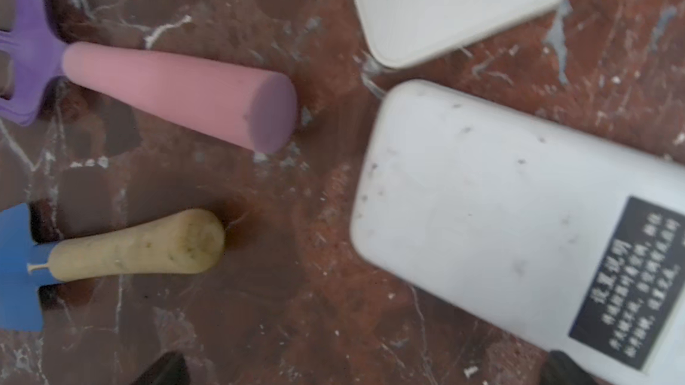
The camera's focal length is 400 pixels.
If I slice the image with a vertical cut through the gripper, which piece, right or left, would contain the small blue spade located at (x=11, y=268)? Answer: left
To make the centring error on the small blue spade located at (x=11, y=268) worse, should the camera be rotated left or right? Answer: right
